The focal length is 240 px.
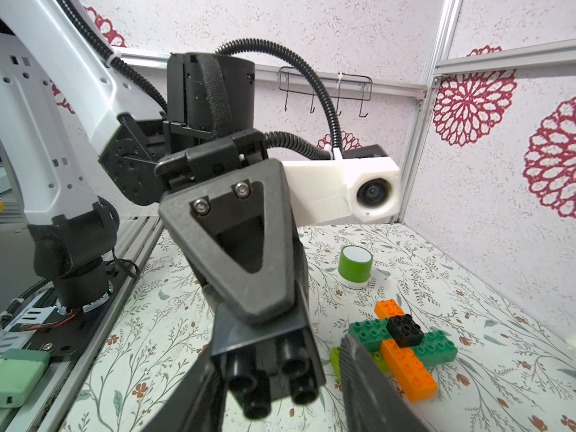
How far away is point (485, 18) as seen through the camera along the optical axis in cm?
54.7

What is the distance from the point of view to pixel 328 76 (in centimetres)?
60.3

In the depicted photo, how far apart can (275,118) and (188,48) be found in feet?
0.81

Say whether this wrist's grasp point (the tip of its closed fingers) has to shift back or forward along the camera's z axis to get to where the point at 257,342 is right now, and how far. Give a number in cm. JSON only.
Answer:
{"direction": "back", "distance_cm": 2.2}

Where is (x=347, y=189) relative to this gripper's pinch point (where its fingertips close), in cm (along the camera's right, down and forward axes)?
(3.6, -6.4, 4.9)

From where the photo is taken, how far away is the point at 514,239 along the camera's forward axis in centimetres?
50.7

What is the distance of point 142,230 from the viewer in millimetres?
610

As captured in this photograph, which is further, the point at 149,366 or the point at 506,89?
the point at 506,89

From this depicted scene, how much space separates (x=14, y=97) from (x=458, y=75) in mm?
849

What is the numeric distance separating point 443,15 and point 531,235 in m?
0.54

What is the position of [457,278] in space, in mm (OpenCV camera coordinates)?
(375, 128, 541)

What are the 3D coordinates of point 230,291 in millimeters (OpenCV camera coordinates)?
(-19, 23, 81)

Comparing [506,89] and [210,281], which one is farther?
[506,89]

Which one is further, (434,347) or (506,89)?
(506,89)

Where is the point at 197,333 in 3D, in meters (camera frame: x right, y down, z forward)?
(-0.135, 0.162, 0.361)

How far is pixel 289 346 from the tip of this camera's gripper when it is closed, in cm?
2.6

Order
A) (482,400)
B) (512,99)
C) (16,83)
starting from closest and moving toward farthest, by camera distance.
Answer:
(16,83) < (482,400) < (512,99)

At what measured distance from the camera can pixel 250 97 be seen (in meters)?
0.17

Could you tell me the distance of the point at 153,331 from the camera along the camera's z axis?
0.36 metres

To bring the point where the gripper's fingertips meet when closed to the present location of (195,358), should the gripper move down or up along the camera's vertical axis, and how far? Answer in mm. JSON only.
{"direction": "down", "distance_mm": 130}

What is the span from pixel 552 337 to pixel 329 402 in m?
0.41

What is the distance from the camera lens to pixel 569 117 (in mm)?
422

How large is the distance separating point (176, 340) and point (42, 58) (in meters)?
0.34

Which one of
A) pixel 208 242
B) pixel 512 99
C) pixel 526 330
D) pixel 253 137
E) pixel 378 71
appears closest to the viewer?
pixel 208 242

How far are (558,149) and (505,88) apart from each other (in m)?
0.17

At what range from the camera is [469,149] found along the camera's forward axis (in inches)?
23.35

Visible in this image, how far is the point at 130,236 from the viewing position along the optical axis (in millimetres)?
579
